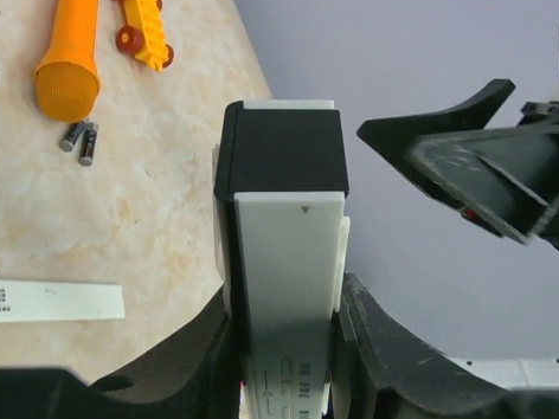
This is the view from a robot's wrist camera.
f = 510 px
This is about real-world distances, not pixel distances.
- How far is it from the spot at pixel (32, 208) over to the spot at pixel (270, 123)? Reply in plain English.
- The spot at pixel (32, 208) and the spot at pixel (270, 123) sit about 341 mm from each other.
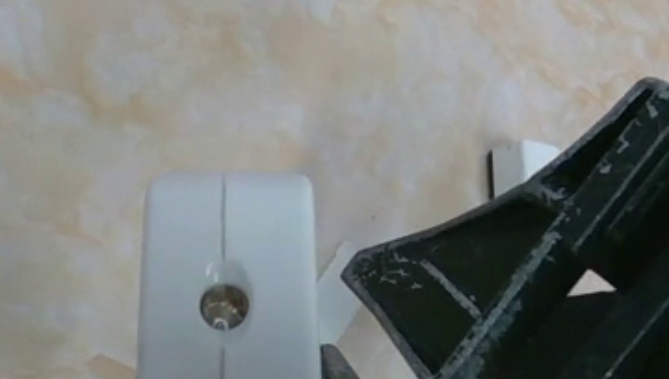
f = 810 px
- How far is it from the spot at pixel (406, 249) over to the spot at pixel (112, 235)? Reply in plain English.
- The spot at pixel (406, 249) and the spot at pixel (112, 235) sit about 110 mm from each other.
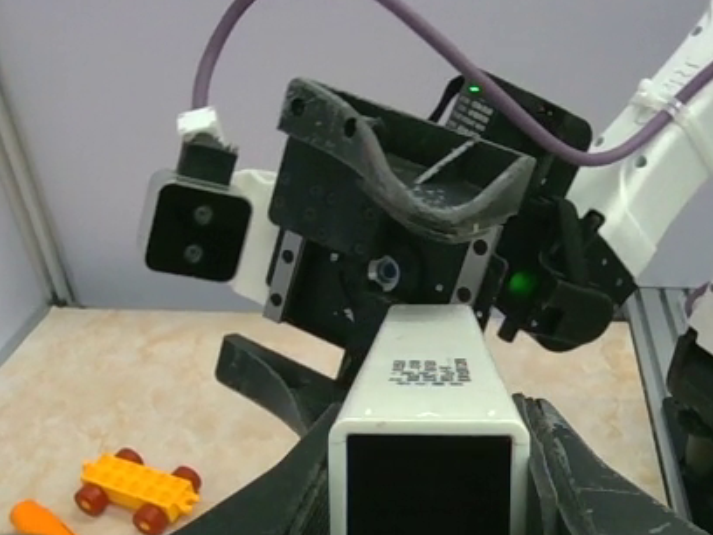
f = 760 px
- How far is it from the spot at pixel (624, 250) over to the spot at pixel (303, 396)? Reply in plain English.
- The spot at pixel (624, 250) and the spot at pixel (303, 396) sit about 211 mm from each other.
